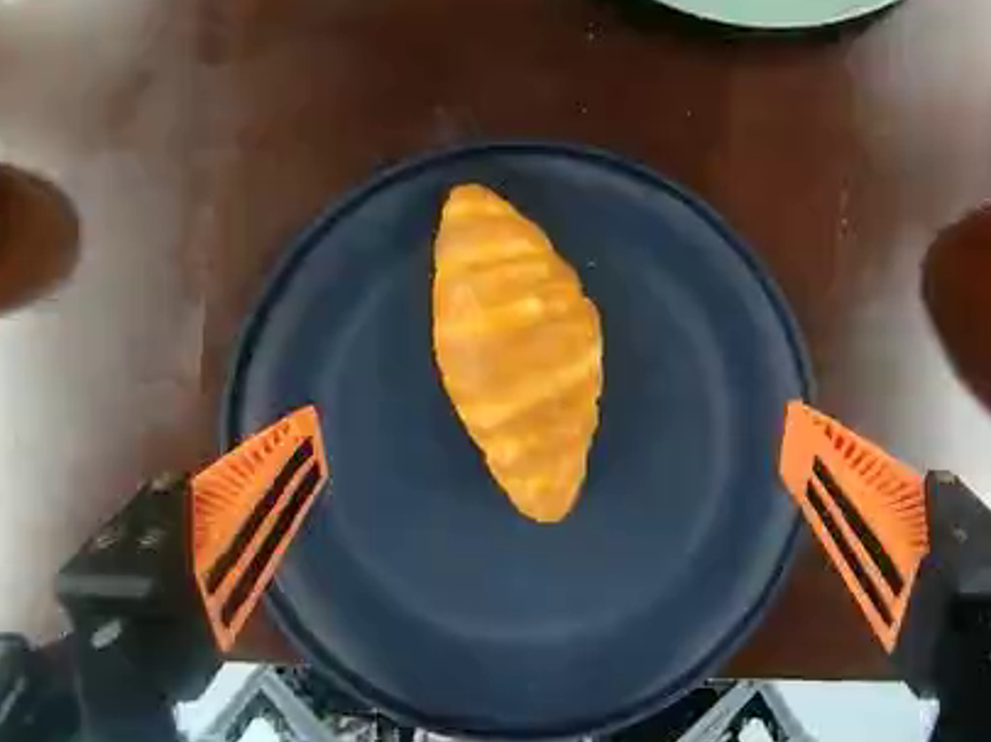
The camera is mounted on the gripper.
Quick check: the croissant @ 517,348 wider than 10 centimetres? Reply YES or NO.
NO
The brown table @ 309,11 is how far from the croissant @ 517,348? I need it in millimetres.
195 millimetres
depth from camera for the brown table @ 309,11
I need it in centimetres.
27.9 centimetres
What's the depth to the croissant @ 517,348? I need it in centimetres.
22.7 centimetres
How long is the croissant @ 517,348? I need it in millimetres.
126 millimetres
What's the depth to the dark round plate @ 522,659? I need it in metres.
0.261 metres
